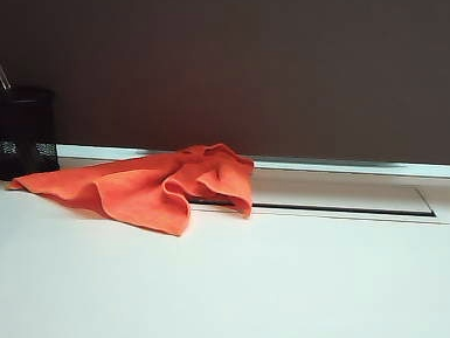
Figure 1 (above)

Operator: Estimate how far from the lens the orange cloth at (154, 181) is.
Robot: approx. 63.2 cm
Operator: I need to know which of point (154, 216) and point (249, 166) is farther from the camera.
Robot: point (249, 166)
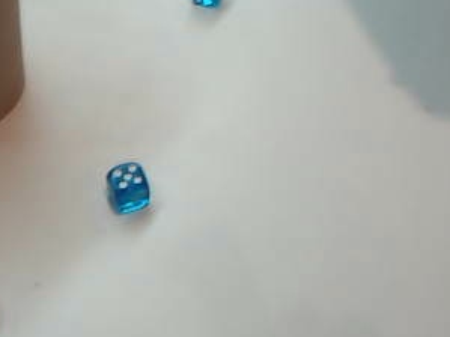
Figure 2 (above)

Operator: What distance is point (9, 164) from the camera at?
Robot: approx. 22.6 cm
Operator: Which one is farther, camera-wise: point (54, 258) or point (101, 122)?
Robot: point (101, 122)
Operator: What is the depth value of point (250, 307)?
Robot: approx. 20.2 cm
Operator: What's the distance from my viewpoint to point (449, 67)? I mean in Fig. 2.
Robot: approx. 26.8 cm
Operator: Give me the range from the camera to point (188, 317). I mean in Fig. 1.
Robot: approx. 41.0 cm
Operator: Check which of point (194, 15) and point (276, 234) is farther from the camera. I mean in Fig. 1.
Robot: point (194, 15)
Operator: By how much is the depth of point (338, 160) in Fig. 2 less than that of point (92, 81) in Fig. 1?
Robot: 46.3 cm
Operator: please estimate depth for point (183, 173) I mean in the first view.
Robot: approx. 65.1 cm
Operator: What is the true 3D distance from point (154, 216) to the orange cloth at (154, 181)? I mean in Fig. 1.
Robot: approx. 7.1 cm
